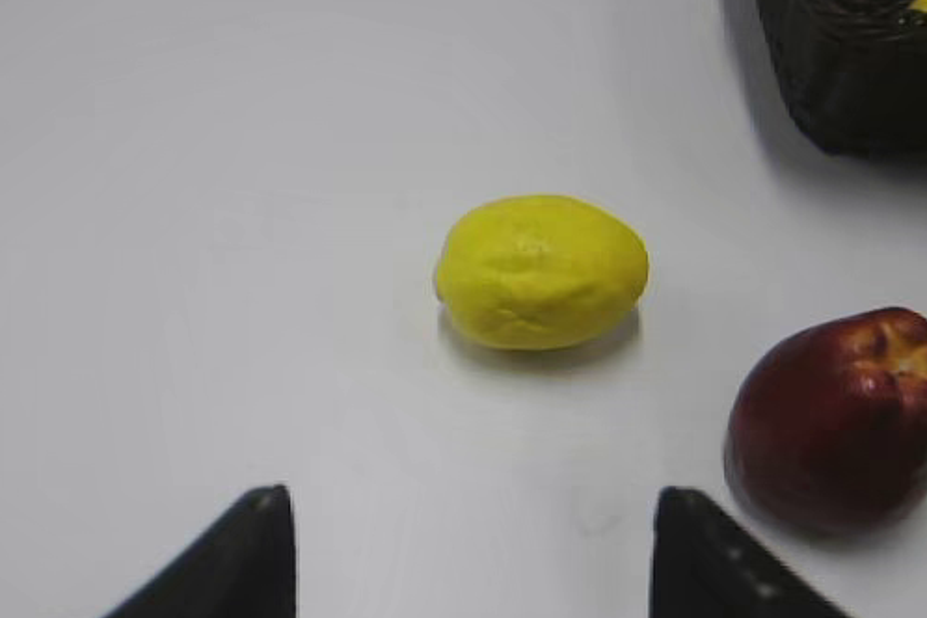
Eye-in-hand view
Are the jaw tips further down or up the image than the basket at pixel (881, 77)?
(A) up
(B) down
B
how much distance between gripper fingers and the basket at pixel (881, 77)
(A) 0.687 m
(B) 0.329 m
B
